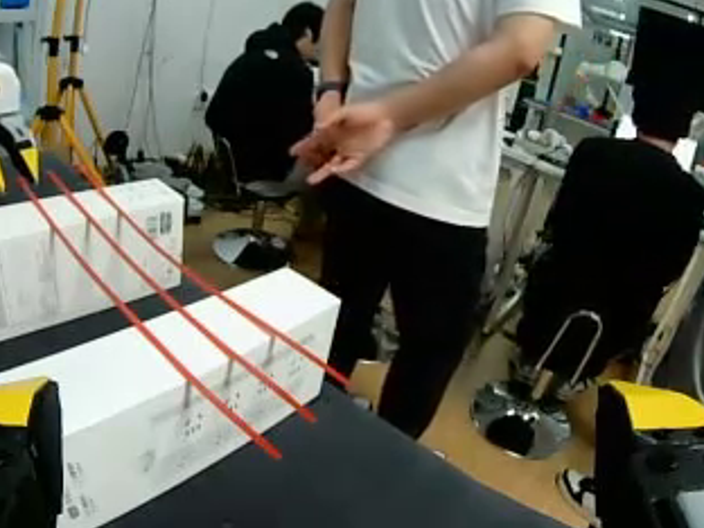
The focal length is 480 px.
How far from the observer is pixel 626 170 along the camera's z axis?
1041mm

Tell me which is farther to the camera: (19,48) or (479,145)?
(19,48)

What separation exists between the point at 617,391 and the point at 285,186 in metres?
1.640

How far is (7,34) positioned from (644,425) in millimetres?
2564

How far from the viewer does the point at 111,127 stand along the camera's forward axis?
245.8cm

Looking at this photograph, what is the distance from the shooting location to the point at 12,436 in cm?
7.3

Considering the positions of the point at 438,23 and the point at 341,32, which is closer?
the point at 438,23

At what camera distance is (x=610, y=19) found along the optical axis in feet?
14.550

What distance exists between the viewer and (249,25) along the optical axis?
288.1 cm

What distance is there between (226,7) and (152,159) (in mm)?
1101

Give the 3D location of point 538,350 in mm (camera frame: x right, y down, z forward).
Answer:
(526, 261, 1271)

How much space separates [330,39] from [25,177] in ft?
2.147

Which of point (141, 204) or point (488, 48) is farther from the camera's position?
point (488, 48)

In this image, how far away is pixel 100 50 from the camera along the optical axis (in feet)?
7.076

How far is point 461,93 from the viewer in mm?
655

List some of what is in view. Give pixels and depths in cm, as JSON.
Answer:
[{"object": "boxes", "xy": [150, 389], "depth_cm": 25.1}]

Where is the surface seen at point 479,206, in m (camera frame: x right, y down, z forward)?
(0.225, -0.097, 0.815)

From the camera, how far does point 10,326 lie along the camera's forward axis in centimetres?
36.4
